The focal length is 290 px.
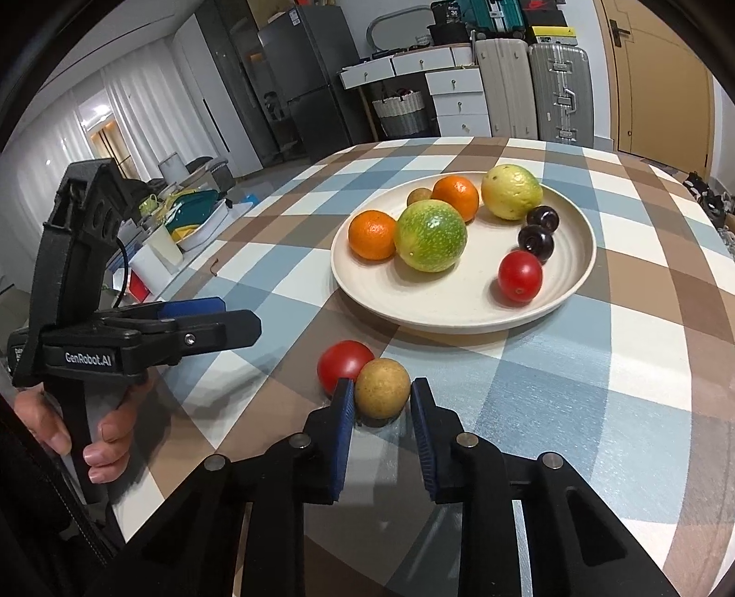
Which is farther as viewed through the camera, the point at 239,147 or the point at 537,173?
the point at 239,147

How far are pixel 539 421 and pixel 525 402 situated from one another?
0.01 meters

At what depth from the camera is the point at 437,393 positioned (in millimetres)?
138

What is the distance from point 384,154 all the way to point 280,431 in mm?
468

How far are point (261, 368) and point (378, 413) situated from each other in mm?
107

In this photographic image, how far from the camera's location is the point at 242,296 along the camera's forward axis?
0.26m

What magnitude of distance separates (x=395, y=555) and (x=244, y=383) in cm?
14.8

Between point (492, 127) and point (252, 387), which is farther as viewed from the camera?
point (492, 127)

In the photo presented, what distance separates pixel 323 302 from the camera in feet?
0.71

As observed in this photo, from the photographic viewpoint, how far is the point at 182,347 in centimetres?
10.4

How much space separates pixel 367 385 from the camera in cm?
11.7

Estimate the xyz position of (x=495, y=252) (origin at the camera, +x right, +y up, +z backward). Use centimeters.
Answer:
(9.5, 3.6, -19.6)

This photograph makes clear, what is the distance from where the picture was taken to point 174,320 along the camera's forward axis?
107mm

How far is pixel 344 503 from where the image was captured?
0.360 ft

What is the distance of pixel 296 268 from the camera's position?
266 mm

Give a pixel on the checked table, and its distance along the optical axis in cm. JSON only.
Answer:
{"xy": [600, 368], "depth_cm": 11.3}

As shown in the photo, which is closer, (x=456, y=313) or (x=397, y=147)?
(x=456, y=313)

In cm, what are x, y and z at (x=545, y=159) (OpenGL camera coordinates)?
(24.7, 20.2, -31.0)
